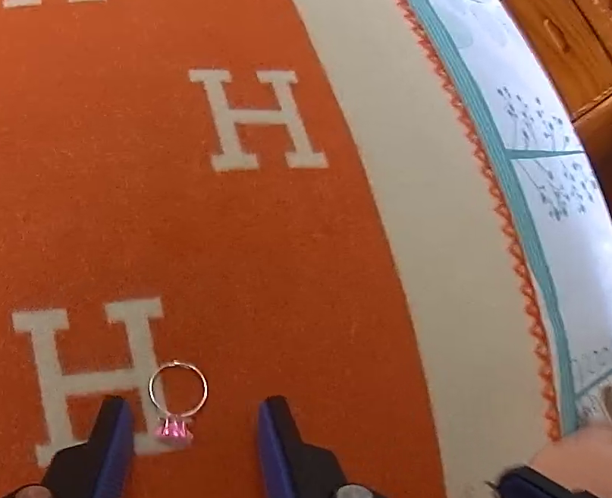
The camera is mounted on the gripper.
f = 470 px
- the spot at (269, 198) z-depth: 16.2 cm
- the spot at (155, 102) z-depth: 15.7 cm
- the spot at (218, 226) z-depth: 15.0 cm
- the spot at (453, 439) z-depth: 16.2 cm
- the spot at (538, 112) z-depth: 27.2 cm
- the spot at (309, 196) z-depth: 16.9 cm
